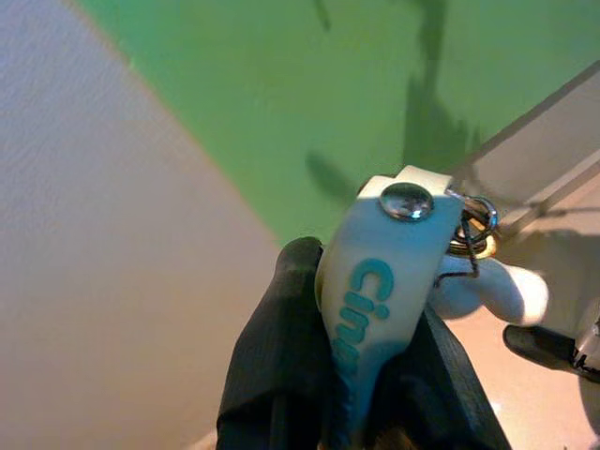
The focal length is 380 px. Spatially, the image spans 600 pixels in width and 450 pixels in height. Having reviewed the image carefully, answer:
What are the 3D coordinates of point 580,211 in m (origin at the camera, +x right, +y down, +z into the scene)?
(0.605, -0.028, 0.826)

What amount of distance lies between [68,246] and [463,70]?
330 millimetres

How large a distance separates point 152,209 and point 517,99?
0.379 meters

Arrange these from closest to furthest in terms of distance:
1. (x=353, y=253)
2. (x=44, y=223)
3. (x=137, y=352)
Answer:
(x=353, y=253) < (x=44, y=223) < (x=137, y=352)

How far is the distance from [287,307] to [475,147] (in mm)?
432

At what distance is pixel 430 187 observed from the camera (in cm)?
6.9

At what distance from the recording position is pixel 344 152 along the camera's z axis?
315 mm

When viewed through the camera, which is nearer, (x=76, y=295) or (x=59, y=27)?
(x=59, y=27)

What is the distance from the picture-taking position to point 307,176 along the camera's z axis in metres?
0.313

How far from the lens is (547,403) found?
0.701 m

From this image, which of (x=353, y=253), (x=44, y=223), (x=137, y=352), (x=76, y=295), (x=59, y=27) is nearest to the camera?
(x=353, y=253)

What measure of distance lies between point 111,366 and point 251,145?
0.282 metres

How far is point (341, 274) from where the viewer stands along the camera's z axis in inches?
2.41

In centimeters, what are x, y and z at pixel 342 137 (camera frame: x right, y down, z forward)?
(3.1, -6.8, 30.0)

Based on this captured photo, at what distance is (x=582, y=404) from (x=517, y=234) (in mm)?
341

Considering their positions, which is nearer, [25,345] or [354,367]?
[354,367]

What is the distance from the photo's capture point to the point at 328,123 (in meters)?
0.281

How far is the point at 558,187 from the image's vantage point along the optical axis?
2.745 feet

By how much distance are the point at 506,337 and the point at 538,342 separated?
0.055 m

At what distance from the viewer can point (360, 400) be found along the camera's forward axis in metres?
0.063

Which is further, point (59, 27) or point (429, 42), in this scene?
point (429, 42)

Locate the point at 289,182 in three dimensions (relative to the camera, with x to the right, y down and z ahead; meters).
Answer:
(-0.011, -0.034, 0.308)

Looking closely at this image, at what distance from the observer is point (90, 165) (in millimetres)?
220
